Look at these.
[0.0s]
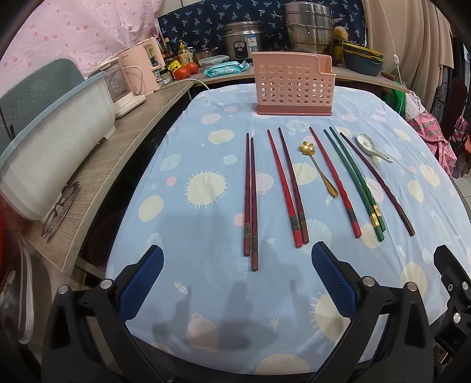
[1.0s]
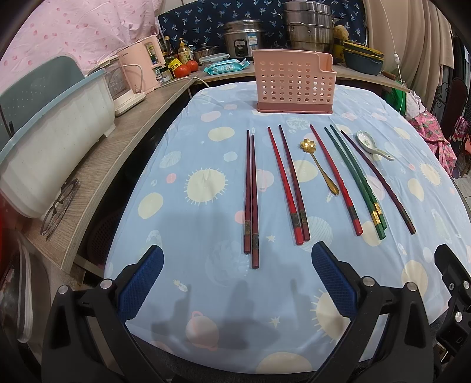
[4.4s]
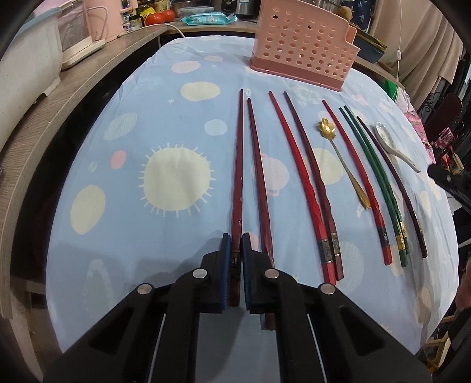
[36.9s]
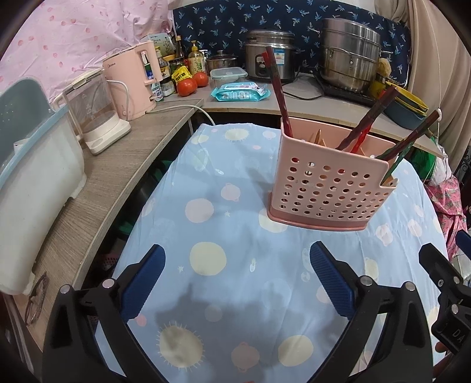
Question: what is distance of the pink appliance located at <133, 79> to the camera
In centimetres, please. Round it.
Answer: roughly 42 centimeters

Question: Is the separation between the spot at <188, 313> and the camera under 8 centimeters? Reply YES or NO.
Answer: NO

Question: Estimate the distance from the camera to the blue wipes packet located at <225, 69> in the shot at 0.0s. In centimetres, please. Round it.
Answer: roughly 67 centimeters

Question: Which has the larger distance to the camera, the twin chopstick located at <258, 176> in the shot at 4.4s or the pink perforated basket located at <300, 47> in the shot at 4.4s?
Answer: the pink perforated basket

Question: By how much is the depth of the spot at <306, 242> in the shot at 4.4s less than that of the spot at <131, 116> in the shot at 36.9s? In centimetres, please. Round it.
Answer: 36 centimeters

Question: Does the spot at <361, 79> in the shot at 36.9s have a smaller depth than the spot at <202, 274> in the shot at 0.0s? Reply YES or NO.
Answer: NO

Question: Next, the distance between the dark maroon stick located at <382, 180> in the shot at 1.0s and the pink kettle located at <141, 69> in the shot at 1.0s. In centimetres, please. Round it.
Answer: roughly 77 centimeters

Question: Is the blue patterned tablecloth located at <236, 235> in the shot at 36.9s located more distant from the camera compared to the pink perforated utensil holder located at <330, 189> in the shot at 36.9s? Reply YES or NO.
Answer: YES

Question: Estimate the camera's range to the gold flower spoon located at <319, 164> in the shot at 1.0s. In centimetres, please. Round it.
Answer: roughly 26 centimeters

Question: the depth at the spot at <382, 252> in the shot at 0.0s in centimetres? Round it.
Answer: roughly 16 centimeters

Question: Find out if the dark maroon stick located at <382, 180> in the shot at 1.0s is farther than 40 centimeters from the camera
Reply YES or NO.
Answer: NO

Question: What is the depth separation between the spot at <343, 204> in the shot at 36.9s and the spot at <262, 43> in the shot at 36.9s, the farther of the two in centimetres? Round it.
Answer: roughly 36 centimeters

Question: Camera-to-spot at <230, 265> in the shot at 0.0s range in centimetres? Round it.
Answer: roughly 19 centimeters

